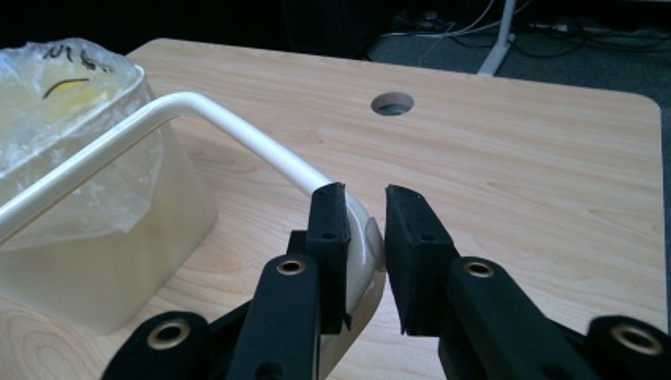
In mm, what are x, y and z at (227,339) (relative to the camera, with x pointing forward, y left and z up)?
(64, 20, -28)

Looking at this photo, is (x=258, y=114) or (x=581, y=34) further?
(x=581, y=34)

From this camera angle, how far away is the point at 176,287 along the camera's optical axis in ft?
0.925

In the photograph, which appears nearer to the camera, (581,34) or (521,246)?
(521,246)

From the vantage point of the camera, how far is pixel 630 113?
1.094 ft

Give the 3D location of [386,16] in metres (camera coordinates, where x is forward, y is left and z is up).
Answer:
(1.922, -0.291, 0.970)

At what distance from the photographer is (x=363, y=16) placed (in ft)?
5.496

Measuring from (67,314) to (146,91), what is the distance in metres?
0.159

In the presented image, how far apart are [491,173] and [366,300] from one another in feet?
0.851

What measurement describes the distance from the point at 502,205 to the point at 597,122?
148mm

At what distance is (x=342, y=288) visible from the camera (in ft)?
0.248

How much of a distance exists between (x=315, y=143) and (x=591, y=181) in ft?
0.845

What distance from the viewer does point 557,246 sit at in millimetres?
253

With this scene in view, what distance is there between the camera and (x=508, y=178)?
11.94 inches

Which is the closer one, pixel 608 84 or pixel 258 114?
pixel 258 114

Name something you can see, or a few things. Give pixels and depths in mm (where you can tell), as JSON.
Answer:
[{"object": "bin", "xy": [102, 268], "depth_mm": 233}, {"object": "white tube", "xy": [238, 132]}]

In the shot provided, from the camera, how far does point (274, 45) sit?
1.631 meters

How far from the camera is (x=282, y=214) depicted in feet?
1.039
